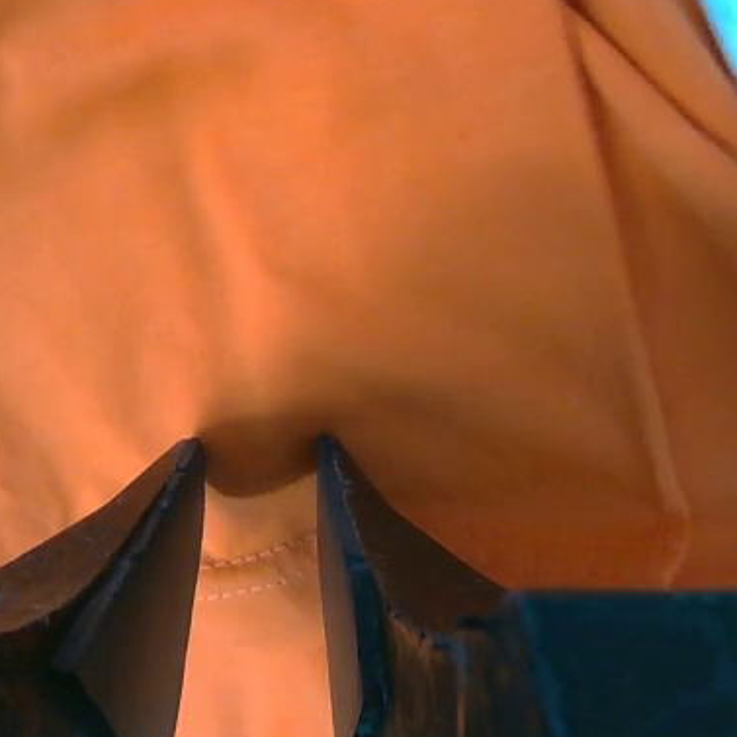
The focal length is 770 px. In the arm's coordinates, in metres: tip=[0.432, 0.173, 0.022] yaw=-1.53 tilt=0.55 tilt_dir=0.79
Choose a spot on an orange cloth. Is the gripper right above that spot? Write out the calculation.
Orange cloth: pixel (231, 190)
Going straight down, the gripper lands at: (257, 456)
Error right in the image ~ -0.004 m
Error up in the image ~ 0.052 m
Image right, in the arm's axes = (cos(yaw), sin(yaw)) = (cos(-1.53), sin(-1.53)) = (0.041, -0.999)
Image up, in the arm's axes = (-sin(yaw), cos(yaw)) = (0.999, 0.041)
Move = error right * image right + error up * image up = -0.004 * (0.041, -0.999) + 0.052 * (0.999, 0.041) = (0.052, 0.006) m
Target = tip + move = (0.432, 0.173) + (0.052, 0.006) = (0.484, 0.179) m
Length of the move = sqrt(0.052**2 + 0.006**2) = 0.052 m
Lined up (within 0.02 m)? 0.052 >= 0.02, so no
